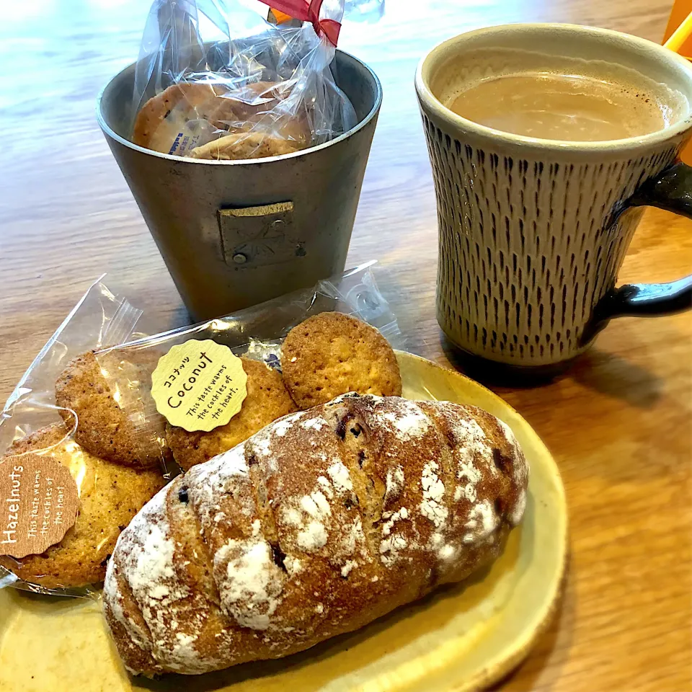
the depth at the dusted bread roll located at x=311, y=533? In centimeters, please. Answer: Estimated at 29 cm.
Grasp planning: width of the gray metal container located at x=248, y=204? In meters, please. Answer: About 0.10 m.
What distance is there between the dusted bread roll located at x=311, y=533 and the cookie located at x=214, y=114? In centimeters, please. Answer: I'd say 16 cm.
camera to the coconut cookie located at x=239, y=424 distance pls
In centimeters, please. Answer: 33 cm from the camera.
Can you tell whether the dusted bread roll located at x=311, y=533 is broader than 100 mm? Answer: No
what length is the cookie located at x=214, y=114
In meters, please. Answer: Probably 0.06 m.
